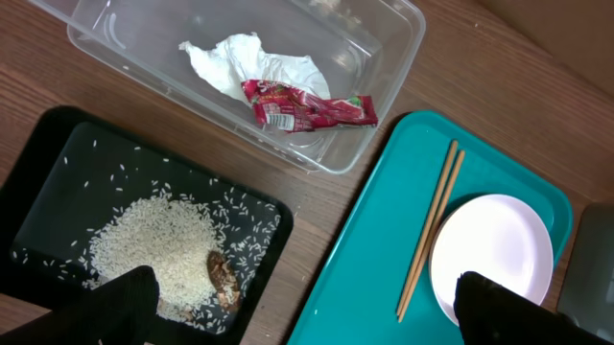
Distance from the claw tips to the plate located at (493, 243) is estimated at 423 mm.
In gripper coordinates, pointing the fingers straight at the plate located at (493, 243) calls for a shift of 255 mm right and 203 mm down.
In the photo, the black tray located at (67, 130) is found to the left of the gripper.
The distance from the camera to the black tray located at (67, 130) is 329 mm.
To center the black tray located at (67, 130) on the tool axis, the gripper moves 256 mm left and 32 mm down.
